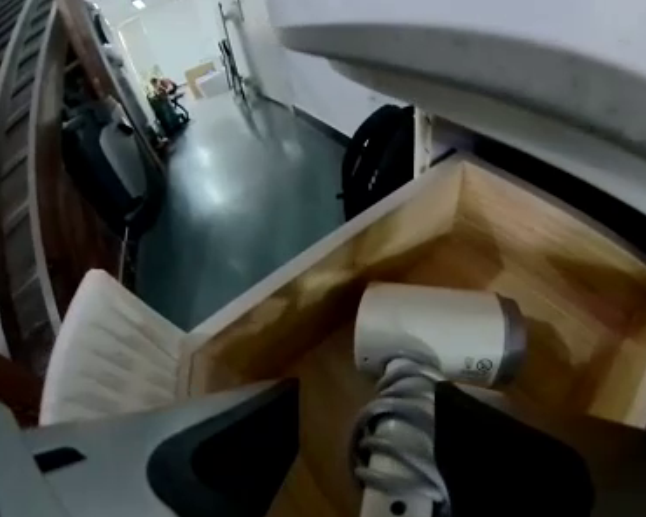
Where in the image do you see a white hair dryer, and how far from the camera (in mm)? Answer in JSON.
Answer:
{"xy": [437, 339], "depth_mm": 165}

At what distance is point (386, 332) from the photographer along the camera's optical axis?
179 mm

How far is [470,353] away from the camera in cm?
15.5

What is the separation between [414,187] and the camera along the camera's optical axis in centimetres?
20.7

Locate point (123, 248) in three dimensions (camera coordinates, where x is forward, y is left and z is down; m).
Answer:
(1.292, 1.081, -0.052)

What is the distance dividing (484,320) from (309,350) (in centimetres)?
15.3

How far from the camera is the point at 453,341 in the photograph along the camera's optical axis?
0.161 m

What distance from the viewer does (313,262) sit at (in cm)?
18.5

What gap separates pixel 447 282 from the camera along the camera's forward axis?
243 millimetres

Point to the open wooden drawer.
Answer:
[585, 276]

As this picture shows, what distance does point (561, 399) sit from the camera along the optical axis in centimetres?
14.8

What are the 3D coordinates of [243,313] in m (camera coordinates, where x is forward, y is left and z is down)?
(0.172, 0.053, 0.036)

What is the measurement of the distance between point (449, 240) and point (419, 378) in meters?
0.168

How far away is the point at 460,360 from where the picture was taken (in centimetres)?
15.8
